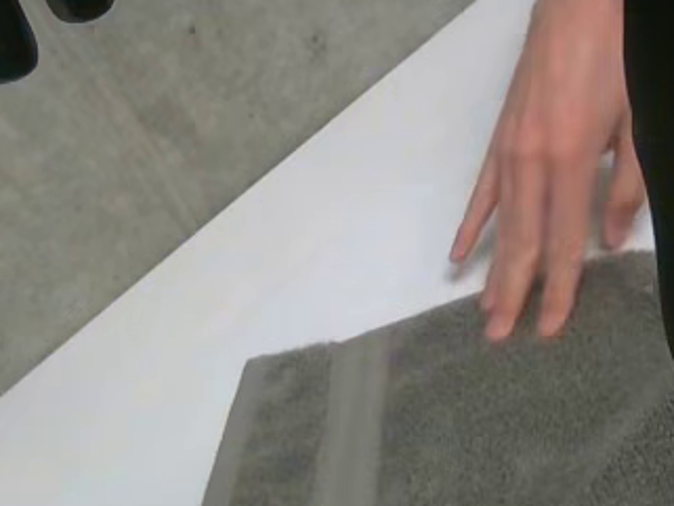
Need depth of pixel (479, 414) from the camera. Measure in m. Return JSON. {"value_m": 0.425}
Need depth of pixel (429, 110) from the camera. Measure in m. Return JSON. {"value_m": 0.768}
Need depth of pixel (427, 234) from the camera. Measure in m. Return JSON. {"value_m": 0.599}
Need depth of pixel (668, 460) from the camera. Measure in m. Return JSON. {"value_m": 0.352}
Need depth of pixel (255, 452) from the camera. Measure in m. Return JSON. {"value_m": 0.482}
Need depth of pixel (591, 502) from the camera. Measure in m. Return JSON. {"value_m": 0.353}
